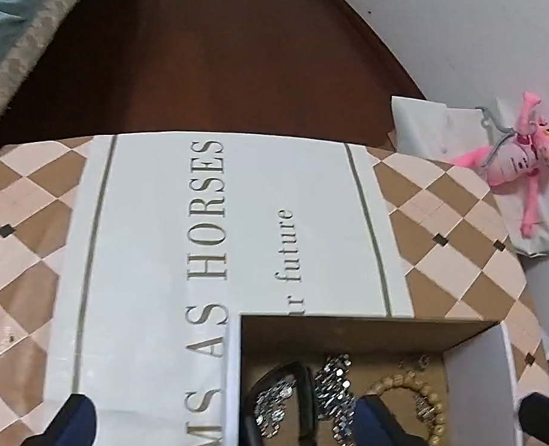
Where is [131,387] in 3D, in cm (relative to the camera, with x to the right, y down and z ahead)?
(-8.9, 10.1, 20.1)

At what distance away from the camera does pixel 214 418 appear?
20.1cm

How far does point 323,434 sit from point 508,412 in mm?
124

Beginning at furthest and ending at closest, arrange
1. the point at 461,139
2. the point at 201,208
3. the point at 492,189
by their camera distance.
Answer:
1. the point at 461,139
2. the point at 492,189
3. the point at 201,208

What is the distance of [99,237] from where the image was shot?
257 millimetres

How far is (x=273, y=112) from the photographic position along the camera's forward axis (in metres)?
1.10

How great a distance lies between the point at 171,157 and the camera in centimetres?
31.5

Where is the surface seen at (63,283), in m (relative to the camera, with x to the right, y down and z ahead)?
(-0.151, 0.039, 0.230)

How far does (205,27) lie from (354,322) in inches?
59.96

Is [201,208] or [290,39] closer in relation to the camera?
[201,208]

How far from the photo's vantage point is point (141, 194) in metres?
0.29

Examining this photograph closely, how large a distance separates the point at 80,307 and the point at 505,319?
0.36 meters

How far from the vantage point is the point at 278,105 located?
44.20 inches

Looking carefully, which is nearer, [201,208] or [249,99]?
[201,208]

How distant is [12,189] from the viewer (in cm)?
26.9

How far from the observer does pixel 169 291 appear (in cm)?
24.3

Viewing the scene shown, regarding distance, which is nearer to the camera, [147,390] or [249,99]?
[147,390]

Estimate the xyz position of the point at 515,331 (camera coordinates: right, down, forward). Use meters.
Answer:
(0.232, 0.087, 0.284)

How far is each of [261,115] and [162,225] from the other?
873 mm

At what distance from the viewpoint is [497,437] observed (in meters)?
0.17

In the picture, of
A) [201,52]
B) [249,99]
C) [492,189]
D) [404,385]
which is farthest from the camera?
[201,52]

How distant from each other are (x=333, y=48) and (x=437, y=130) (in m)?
0.79

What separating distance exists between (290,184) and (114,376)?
0.21 metres
